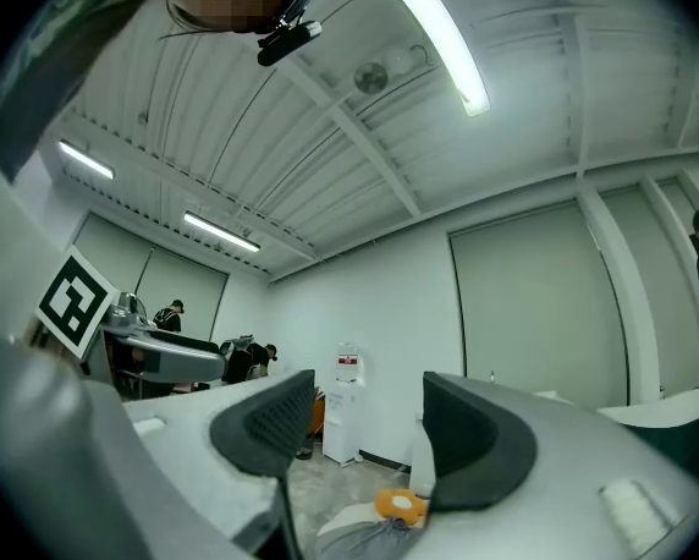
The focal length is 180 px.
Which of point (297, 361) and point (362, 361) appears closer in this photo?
point (362, 361)

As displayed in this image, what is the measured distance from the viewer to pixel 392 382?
1.677 meters

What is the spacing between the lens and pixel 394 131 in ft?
4.346

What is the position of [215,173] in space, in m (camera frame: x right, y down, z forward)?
(-1.602, -1.269, 1.793)

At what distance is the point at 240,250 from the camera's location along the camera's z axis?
138.61 inches

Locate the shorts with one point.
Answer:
(357, 542)

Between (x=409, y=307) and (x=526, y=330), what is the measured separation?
3.678ft

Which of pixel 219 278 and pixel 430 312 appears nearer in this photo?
pixel 430 312

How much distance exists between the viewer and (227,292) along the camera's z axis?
12.281 feet

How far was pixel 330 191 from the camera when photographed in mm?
2032

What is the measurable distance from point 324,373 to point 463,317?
1.864 m

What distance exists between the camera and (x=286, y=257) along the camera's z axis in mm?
3616

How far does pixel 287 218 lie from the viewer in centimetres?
253.2

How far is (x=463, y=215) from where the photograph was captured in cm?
177.4

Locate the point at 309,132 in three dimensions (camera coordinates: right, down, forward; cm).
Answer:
(-37.0, -130.6, 139.7)

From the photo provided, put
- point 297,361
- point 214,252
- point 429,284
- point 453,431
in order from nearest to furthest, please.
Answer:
point 453,431
point 429,284
point 297,361
point 214,252

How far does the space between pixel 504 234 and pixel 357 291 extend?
186.3cm

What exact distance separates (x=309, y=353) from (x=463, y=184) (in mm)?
2993
